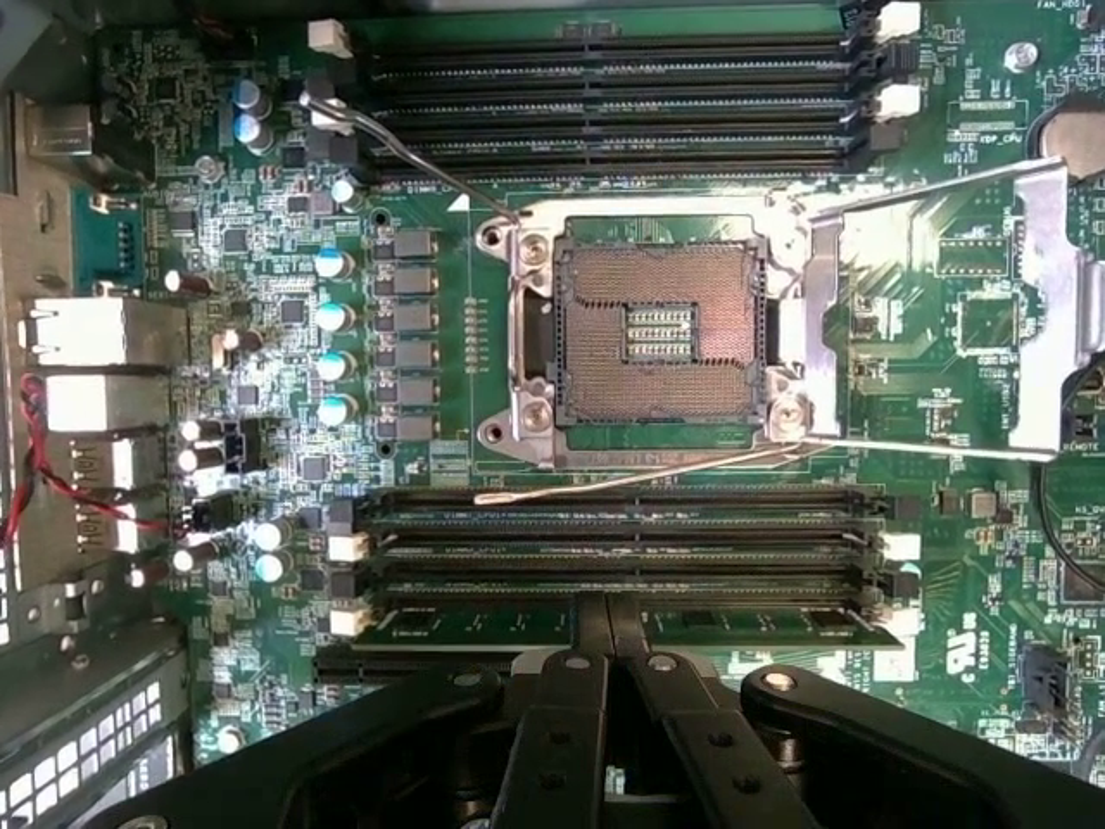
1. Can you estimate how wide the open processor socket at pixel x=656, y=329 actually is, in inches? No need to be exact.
I'd estimate 2 in.
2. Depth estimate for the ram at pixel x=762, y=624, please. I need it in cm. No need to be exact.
About 18 cm.
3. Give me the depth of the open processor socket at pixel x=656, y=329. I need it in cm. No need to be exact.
Estimated at 19 cm.
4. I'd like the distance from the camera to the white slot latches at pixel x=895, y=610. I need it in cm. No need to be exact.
Its depth is about 18 cm.
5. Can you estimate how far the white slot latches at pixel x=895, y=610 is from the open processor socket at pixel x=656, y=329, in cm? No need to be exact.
It comes to 10 cm.
